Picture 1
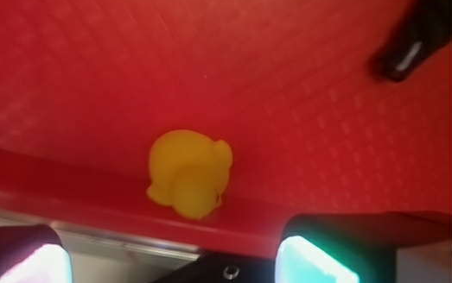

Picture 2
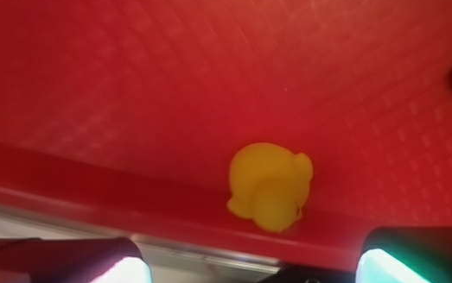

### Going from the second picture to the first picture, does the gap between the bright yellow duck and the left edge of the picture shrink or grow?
Shrink

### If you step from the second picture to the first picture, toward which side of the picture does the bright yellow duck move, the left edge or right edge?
Left edge

